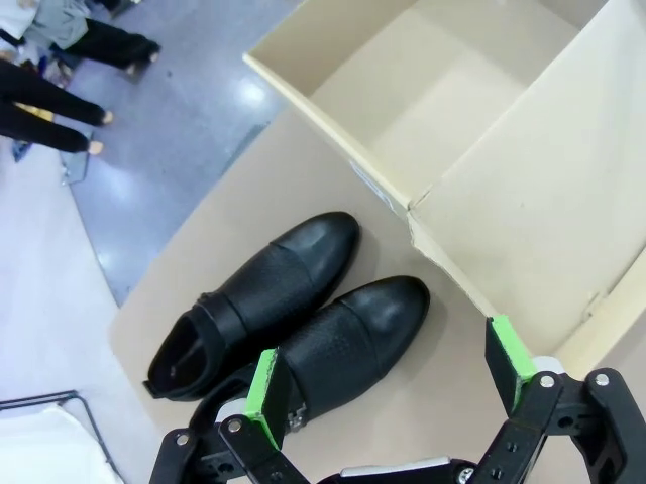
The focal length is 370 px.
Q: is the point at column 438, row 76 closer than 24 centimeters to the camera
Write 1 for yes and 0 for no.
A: 0
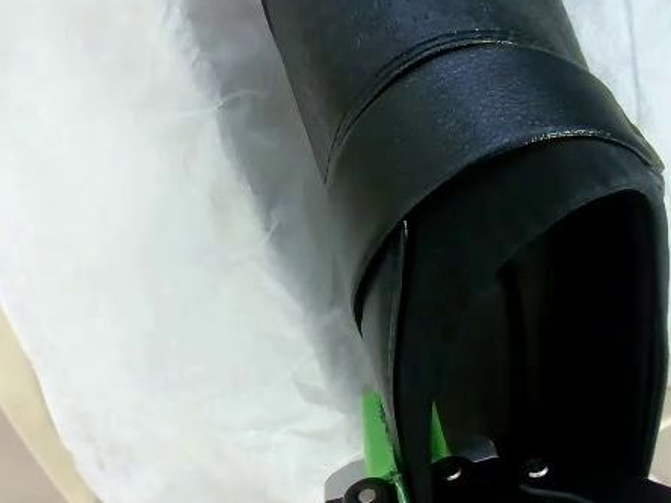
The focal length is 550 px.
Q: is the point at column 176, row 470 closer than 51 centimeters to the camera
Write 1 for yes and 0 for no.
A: 1
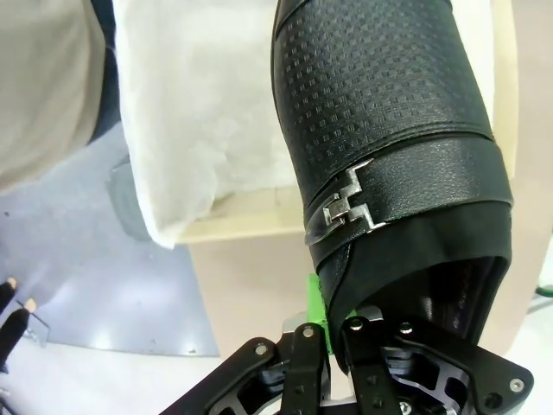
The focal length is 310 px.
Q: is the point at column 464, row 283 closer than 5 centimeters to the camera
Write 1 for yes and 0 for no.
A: 0
